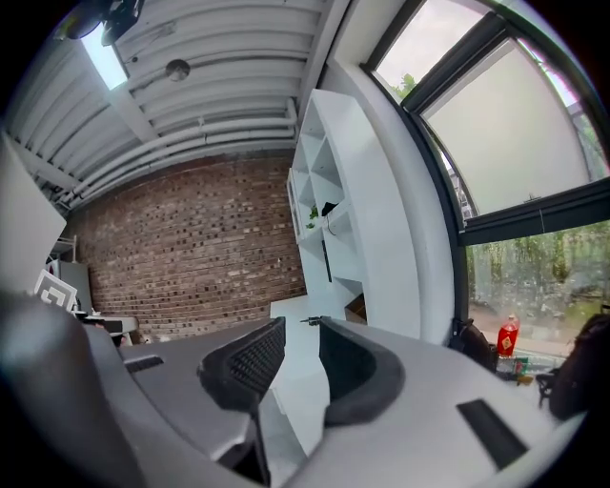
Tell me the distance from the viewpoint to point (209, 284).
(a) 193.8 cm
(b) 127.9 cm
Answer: b
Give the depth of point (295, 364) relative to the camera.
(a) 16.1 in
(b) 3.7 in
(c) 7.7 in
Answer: a
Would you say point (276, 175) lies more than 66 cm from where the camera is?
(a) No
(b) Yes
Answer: b
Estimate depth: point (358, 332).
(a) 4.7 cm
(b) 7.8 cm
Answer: b
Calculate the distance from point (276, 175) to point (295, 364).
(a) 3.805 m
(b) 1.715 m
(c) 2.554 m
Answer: b
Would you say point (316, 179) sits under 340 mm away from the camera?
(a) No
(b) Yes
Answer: a
